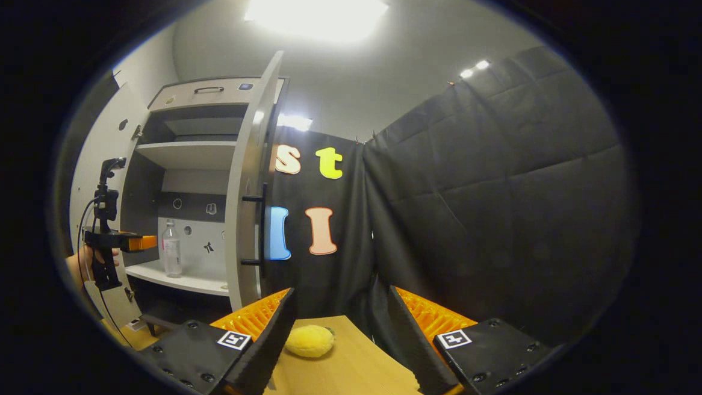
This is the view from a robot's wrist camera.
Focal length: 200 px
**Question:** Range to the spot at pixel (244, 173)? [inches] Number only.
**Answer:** 9.7

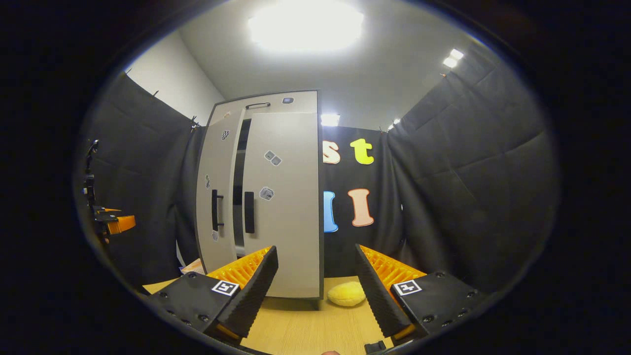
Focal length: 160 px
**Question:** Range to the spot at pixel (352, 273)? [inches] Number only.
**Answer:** 35.3

